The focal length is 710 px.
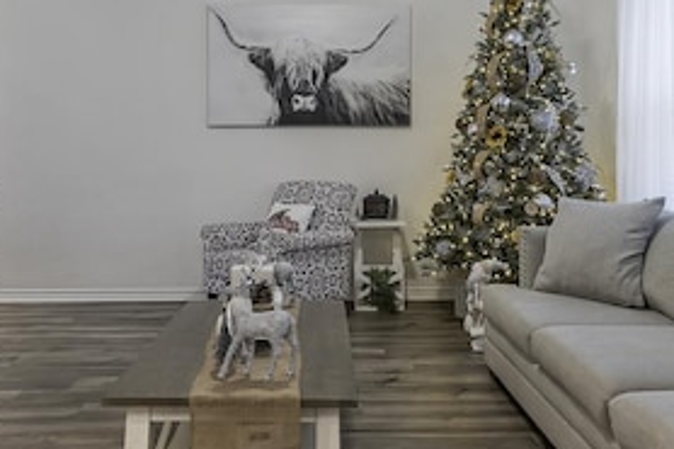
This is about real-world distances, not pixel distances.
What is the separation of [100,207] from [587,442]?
3990mm

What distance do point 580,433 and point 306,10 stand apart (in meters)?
3.71

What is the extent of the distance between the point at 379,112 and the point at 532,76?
1228 mm

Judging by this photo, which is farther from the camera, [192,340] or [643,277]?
[643,277]

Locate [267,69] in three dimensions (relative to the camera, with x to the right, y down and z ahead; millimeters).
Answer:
(-537, -1205, 5283)

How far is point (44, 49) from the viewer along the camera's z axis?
17.1 feet

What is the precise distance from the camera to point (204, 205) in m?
5.39

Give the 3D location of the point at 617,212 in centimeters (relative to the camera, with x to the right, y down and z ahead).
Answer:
(132, -8, 342)

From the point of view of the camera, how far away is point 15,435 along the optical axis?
299cm

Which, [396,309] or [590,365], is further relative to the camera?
[396,309]

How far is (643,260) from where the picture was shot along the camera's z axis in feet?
10.8

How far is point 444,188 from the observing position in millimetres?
5441

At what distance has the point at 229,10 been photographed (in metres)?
5.21

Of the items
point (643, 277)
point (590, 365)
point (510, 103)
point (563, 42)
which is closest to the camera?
point (590, 365)

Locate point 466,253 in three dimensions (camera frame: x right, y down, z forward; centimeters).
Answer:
(84, 16, 474)

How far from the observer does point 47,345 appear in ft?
13.9

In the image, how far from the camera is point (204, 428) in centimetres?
203

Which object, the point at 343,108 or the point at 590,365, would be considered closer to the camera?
the point at 590,365

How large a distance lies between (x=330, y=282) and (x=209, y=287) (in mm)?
840

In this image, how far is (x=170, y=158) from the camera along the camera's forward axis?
5351mm

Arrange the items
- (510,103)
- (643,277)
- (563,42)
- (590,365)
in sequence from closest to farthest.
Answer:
1. (590,365)
2. (643,277)
3. (510,103)
4. (563,42)

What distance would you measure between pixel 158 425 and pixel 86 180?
10.2 feet

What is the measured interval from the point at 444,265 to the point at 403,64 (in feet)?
5.26
